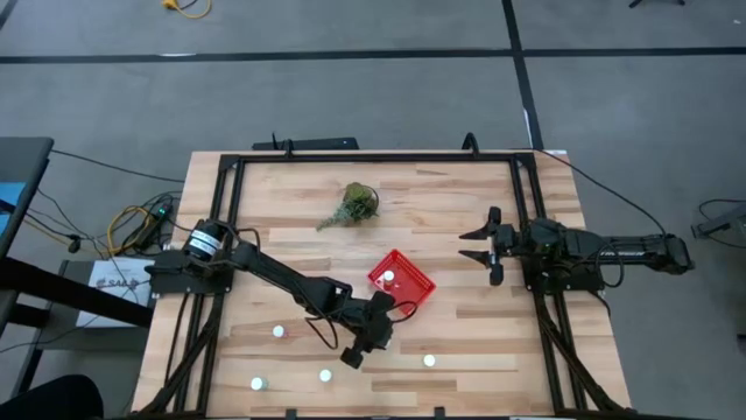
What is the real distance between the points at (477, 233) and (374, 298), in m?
0.296
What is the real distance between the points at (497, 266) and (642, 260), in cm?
34.4
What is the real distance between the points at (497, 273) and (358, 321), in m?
0.340
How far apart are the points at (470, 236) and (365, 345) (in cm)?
36.4
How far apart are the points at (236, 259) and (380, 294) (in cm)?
37.0
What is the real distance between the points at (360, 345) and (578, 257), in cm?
53.7
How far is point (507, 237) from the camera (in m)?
0.824
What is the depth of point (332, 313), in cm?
76.1
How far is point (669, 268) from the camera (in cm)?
83.4
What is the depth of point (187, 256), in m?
0.672
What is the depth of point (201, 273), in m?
0.890
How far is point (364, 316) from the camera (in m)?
0.735
